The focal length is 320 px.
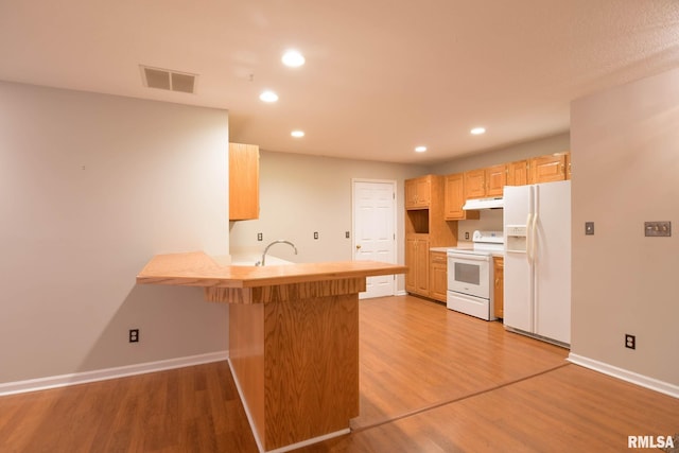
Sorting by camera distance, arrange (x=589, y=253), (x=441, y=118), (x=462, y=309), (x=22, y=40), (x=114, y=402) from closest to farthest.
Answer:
(x=22, y=40), (x=114, y=402), (x=589, y=253), (x=441, y=118), (x=462, y=309)

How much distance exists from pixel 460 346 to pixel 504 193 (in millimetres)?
1962

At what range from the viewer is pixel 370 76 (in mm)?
2500

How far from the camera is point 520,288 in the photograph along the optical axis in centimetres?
382

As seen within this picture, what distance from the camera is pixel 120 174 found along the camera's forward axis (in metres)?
2.82

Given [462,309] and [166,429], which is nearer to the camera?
[166,429]

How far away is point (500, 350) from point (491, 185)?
234 cm

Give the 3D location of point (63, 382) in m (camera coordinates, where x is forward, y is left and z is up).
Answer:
(2.64, 2.25, -1.27)

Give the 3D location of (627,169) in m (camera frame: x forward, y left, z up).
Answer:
(2.65, -2.36, 0.47)

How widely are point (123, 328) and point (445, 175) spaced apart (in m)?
5.04

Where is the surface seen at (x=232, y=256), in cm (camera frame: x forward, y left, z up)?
(426, 141, -39)

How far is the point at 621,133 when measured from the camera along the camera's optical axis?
2688 millimetres

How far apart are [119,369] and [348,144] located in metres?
3.61

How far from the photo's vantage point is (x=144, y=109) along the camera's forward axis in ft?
9.49

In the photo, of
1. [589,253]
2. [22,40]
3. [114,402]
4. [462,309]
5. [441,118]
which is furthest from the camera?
[462,309]

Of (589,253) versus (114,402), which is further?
(589,253)

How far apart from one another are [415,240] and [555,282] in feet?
8.46

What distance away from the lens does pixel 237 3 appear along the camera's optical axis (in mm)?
1679

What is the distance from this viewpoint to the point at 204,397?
2445 millimetres

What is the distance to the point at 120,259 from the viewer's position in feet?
9.24

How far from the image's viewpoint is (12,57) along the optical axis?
2170mm

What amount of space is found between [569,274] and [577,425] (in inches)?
68.0
